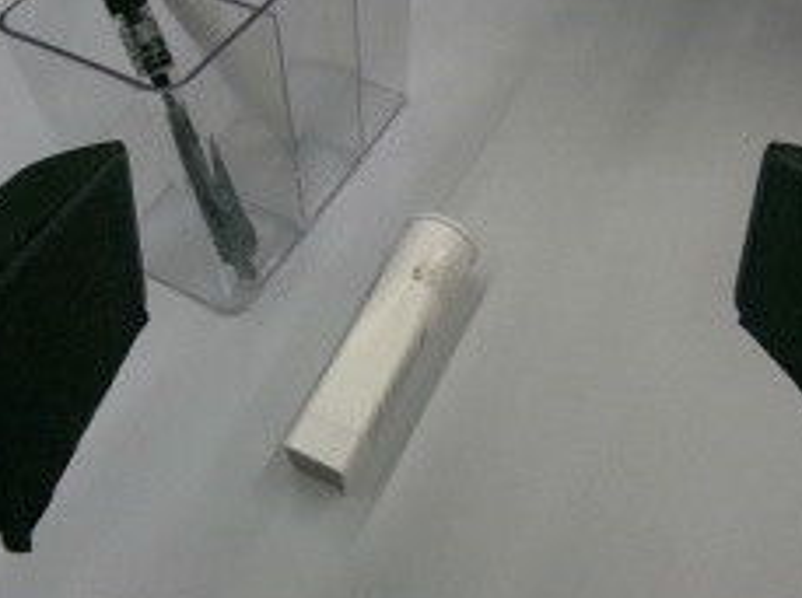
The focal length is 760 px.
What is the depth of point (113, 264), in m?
0.092
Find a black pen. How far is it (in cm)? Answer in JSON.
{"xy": [232, 229], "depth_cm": 23.1}
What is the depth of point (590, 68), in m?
0.335
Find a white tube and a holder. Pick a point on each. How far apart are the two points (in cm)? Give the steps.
White tube: pixel (330, 438), depth ≈ 20.8 cm
Holder: pixel (288, 36), depth ≈ 21.4 cm
Offset across the image ≈ 11.2 cm
Depth offset = 21.4 - 20.8 = 0.6 cm
Distance = √(offset across the image² + depth offset²) = √(11.2² + 0.6²) = 11.2 cm
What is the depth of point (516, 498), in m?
0.217
